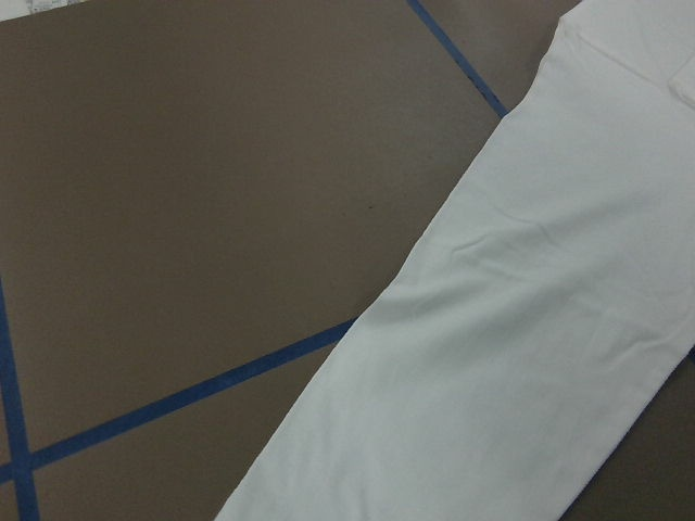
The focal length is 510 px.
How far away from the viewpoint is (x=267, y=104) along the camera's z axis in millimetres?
420

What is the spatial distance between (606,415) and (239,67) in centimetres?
38.7

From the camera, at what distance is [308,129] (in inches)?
16.07

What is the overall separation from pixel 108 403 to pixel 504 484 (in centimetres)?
23.7

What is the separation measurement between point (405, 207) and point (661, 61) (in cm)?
29.3

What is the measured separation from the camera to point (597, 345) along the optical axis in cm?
32.7

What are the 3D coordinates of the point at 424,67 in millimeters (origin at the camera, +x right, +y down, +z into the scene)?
(67, -173, 446)

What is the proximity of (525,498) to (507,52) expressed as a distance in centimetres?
37.1

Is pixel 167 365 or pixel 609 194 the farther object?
pixel 609 194

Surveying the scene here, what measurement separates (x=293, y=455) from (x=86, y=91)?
341 mm

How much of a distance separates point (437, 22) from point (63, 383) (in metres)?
0.429

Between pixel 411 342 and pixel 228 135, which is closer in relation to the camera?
pixel 411 342

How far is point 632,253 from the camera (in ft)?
1.184

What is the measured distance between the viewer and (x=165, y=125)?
406 mm

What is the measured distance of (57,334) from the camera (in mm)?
322

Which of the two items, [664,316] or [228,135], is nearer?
[664,316]

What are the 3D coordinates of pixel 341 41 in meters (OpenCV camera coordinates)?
(-0.006, -0.201, 0.459)

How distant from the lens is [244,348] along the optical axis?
1.055ft

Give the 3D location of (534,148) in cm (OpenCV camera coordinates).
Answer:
(14.9, -9.2, 40.4)

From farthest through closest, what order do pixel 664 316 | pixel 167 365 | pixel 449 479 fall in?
1. pixel 664 316
2. pixel 167 365
3. pixel 449 479

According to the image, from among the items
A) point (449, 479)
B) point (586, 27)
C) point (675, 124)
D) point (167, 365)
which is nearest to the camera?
point (449, 479)

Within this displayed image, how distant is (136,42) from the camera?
45.0 centimetres

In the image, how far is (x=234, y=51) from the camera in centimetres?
44.8
